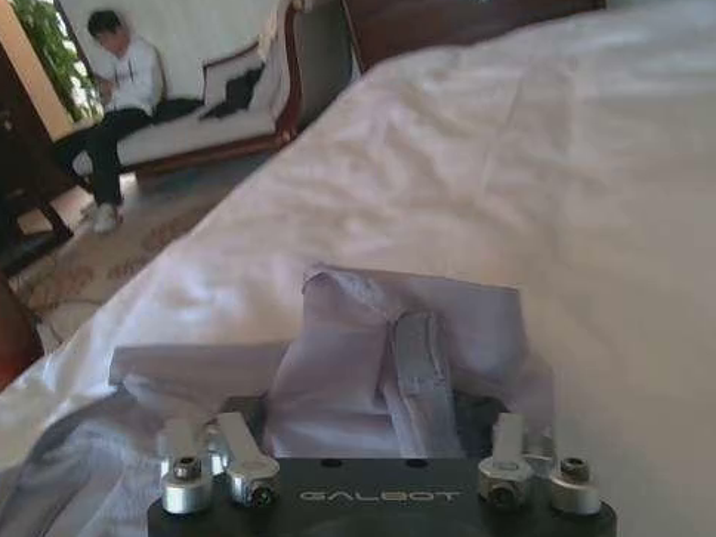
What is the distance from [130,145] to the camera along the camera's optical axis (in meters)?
3.48

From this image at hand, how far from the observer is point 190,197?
135.38 inches

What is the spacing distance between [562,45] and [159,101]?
3.29 metres

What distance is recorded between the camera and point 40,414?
1.576 ft

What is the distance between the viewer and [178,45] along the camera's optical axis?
3794 millimetres

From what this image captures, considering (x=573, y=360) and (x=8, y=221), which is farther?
(x=8, y=221)

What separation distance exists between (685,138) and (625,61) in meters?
0.40

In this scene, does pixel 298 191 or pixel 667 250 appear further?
pixel 298 191

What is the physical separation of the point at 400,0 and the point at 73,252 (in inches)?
85.46

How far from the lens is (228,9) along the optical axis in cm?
356.6

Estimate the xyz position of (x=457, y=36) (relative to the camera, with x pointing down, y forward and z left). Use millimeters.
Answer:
(-1095, 2755, -468)

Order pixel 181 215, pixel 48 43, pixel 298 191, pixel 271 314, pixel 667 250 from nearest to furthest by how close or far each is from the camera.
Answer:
pixel 667 250
pixel 271 314
pixel 298 191
pixel 181 215
pixel 48 43

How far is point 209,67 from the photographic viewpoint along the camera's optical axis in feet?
12.42

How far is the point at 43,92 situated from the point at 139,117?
175.1cm

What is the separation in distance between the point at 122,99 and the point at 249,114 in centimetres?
123.5

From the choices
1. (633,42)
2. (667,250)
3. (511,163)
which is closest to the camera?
(667,250)

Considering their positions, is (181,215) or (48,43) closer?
(181,215)

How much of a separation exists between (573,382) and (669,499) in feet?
0.29

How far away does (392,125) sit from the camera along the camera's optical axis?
970mm

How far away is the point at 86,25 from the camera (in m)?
3.74

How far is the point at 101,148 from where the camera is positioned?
3.43 metres

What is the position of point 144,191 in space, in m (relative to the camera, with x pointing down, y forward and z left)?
(-0.531, 3.937, 1.475)

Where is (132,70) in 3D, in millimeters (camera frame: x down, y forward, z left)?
(-1316, 3778, 1496)
